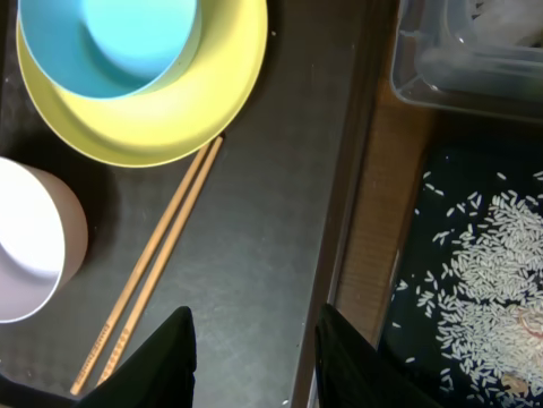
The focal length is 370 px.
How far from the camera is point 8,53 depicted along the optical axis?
27.9cm

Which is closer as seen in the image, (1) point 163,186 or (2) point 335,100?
(2) point 335,100

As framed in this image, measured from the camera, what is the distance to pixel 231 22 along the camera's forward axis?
9.89 inches

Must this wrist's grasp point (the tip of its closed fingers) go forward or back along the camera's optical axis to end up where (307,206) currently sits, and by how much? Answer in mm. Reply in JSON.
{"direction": "forward", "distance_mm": 169}

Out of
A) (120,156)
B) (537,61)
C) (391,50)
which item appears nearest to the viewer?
(537,61)

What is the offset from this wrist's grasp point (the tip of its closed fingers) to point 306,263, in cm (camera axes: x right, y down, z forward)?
(3.1, 0.9, 17.4)

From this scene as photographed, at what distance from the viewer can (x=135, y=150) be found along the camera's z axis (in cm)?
27.0

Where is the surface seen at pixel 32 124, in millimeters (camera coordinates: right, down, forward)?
(-193, -64, 282)

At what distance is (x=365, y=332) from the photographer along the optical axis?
0.884ft

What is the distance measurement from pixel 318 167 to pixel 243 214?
0.209 feet

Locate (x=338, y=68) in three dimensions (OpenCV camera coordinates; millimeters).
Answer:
(45, -92, 252)

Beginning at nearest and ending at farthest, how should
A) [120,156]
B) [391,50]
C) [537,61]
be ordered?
[537,61] → [391,50] → [120,156]

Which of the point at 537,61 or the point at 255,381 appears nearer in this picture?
the point at 537,61

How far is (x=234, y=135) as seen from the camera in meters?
0.265

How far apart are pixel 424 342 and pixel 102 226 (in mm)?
256

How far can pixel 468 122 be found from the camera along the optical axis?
9.71 inches

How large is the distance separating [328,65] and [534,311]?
21.3 cm

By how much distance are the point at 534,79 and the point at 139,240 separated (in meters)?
0.283

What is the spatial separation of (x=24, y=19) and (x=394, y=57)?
24.4 cm

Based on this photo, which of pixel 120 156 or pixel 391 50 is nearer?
pixel 391 50

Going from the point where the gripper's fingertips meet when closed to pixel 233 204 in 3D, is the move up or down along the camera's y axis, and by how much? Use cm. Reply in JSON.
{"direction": "up", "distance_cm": 3.4}

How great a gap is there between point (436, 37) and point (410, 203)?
106 millimetres

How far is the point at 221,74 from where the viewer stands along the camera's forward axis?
256 mm

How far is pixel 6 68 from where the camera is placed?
0.280 meters

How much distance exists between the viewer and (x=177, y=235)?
10.94 inches

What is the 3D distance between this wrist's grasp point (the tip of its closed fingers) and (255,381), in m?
0.213

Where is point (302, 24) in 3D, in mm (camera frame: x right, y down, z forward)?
(21, -123, 252)
